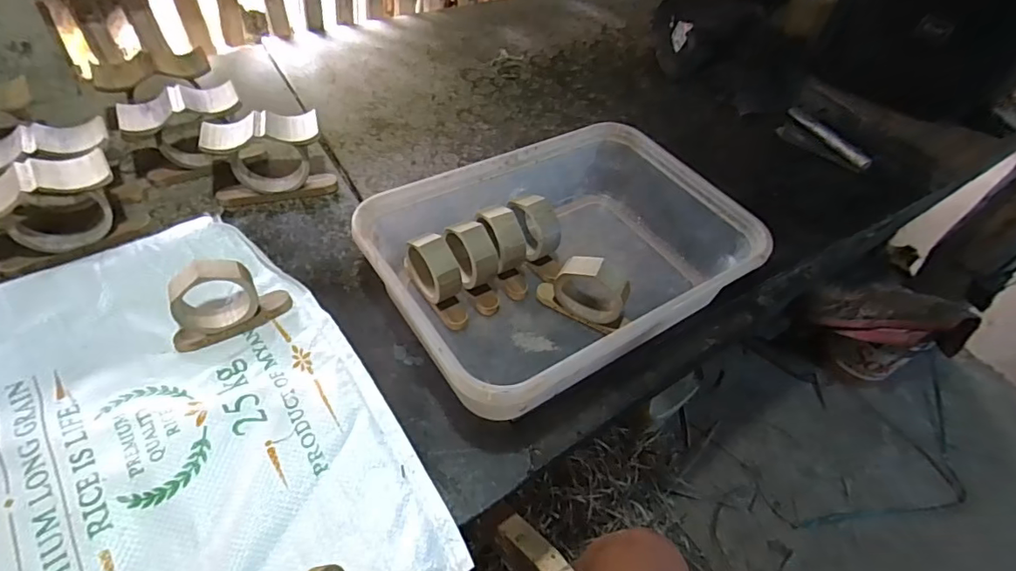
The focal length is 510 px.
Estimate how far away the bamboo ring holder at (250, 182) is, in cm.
57.5
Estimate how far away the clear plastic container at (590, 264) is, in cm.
52.4
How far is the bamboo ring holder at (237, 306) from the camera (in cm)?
45.8
